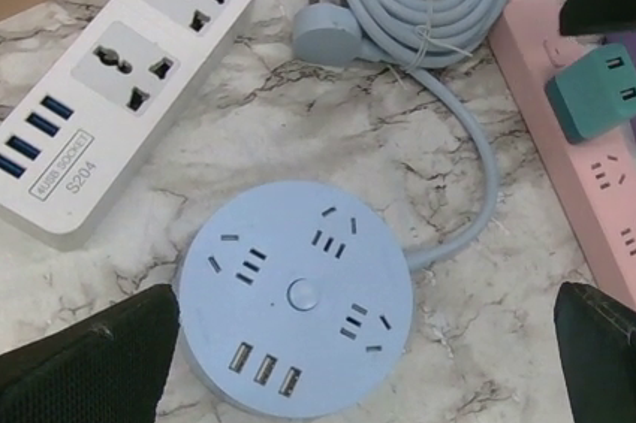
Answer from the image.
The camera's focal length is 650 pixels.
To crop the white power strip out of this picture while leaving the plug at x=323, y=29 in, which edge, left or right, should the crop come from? left
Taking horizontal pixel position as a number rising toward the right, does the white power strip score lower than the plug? yes
